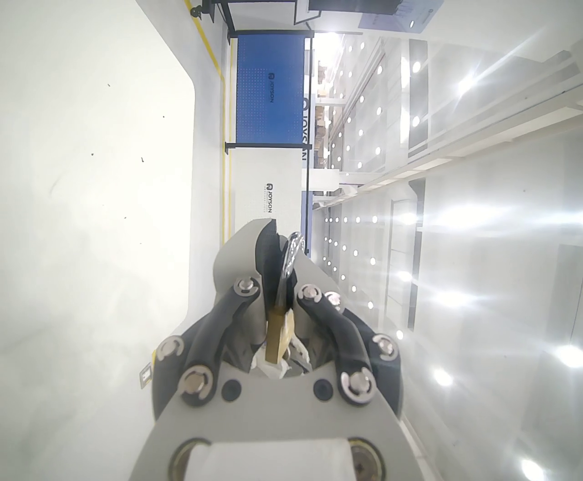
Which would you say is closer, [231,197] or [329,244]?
[231,197]

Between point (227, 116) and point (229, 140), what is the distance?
300 millimetres

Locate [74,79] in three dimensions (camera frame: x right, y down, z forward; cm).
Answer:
(-23.2, -17.8, 21.7)

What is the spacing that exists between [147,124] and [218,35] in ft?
9.516

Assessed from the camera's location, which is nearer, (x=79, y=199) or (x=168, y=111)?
(x=79, y=199)

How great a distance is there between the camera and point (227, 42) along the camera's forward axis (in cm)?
261.1

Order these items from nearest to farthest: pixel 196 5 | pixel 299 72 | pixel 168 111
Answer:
pixel 168 111 < pixel 196 5 < pixel 299 72

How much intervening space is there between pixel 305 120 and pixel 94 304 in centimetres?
304.0

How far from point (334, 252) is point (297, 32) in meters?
6.151

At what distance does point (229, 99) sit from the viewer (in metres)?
2.749

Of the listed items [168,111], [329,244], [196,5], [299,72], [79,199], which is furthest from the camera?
[329,244]

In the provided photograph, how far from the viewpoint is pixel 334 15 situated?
6.300 ft

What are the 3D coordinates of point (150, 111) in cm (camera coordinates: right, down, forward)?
(-22.8, -22.0, 36.0)

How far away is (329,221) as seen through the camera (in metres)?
7.500

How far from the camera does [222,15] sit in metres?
2.261

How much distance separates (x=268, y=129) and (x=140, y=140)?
109.21 inches

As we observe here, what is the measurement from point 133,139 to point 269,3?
266.9cm

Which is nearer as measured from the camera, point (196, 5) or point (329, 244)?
point (196, 5)

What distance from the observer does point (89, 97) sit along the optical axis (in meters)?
0.240

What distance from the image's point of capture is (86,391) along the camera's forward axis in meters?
0.260

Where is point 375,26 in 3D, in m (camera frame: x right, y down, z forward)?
(0.937, -2.148, 2.036)

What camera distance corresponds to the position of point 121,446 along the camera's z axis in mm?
1117

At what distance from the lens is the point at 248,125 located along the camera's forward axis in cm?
280.7
